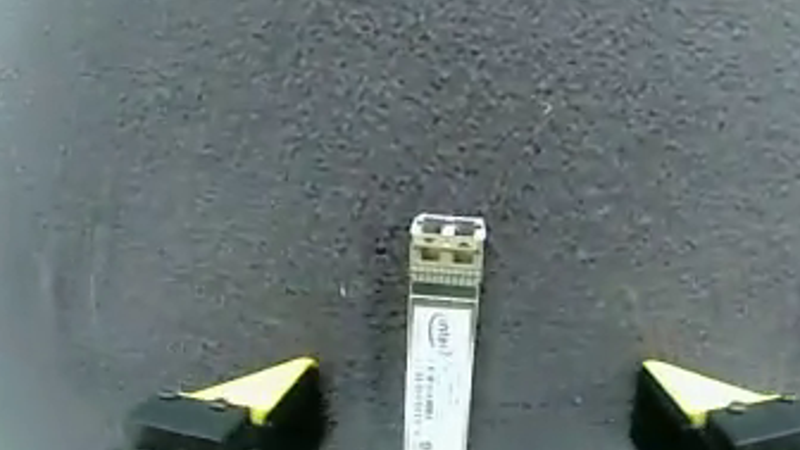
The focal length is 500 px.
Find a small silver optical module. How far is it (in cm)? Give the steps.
Position in the image: (441, 346)
Opposite edges: (405, 341), (474, 346)
Size in the image = sqrt((474 - 405)**2 + (346 - 341)**2) = 69 px
Real size ~ 1.4 cm
Distance = focal length * real size / size in the image = 500 * 1.4 / 69 = 10.1 cm
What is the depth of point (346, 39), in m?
0.101
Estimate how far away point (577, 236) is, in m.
0.100
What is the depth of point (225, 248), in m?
0.100
